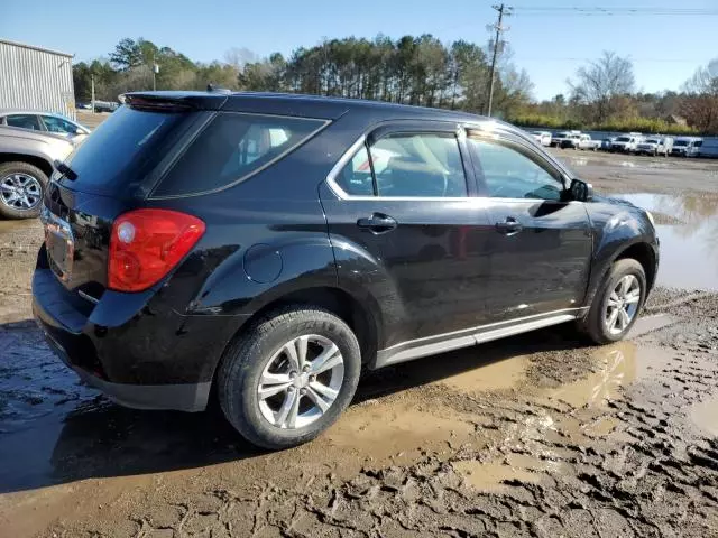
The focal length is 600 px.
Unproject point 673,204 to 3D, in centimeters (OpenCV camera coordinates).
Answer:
(816, -167, 1553)

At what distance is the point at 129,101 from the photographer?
11.0 feet

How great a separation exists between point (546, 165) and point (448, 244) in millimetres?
1268

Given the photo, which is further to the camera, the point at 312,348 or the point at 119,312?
the point at 312,348

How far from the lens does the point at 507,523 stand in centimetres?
269

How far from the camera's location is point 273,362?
3029mm

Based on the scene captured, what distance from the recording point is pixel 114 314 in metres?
2.65

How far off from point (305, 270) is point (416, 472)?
118 cm

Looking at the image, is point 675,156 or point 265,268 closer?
point 265,268

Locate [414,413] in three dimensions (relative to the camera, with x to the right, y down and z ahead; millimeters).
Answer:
(343, 890, 3701)

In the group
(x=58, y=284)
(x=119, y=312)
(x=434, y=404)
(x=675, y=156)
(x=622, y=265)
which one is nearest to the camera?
(x=119, y=312)

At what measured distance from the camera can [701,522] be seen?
2.77m

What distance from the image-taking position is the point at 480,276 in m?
3.74

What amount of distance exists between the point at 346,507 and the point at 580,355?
9.09 feet

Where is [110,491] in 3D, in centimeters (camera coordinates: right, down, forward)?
(-116, 104, 279)

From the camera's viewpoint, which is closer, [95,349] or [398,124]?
[95,349]

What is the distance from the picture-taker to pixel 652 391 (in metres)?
4.20

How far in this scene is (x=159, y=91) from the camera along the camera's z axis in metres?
3.28

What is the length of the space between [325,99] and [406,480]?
2.08m

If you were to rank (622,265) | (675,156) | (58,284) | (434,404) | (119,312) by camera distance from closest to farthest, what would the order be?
1. (119,312)
2. (58,284)
3. (434,404)
4. (622,265)
5. (675,156)

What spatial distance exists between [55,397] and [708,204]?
662 inches

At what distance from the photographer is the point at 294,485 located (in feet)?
9.53

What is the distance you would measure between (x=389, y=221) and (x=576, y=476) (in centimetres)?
165
